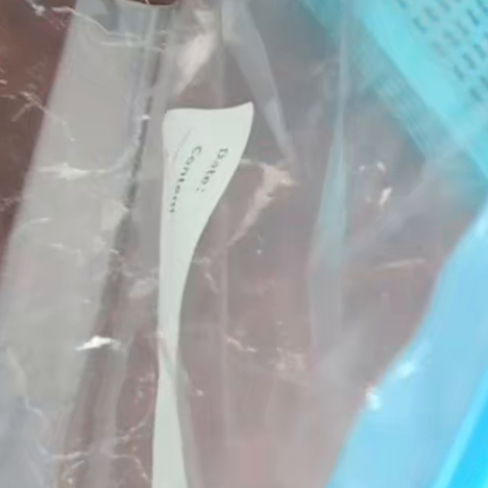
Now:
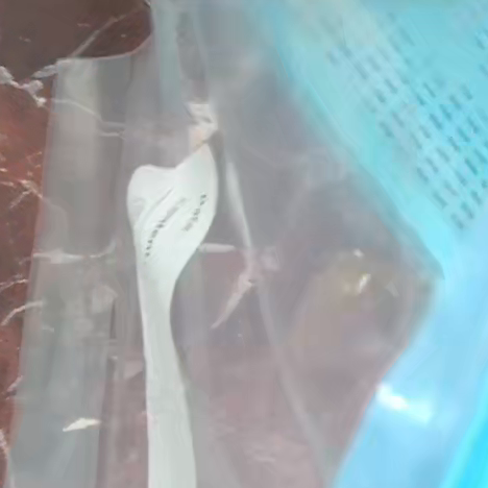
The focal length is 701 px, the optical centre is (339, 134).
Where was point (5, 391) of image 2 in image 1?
[14, 310]
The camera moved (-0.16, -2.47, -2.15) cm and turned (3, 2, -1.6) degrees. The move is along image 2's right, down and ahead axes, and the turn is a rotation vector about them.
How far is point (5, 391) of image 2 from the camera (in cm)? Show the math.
Match in image 1: (14, 310)
Lens distortion: small, but non-square pixels can throw off triangulation
Estimated depth ≈ 29.6 cm
